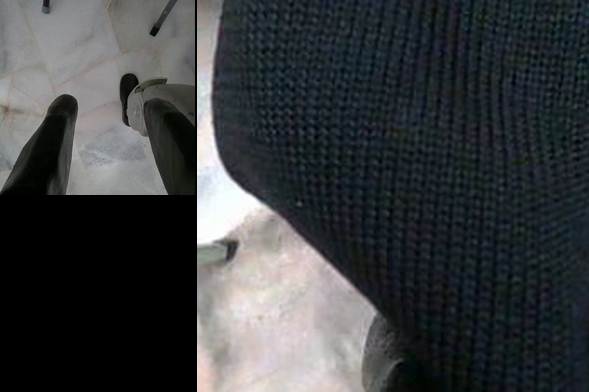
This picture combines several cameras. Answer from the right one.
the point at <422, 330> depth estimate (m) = 0.060
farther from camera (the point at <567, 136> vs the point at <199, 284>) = point at <199, 284>
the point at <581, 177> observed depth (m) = 0.066
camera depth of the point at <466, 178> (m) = 0.062
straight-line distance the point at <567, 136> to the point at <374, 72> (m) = 0.020
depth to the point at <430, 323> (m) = 0.060
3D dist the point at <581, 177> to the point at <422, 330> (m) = 0.021
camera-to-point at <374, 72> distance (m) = 0.066
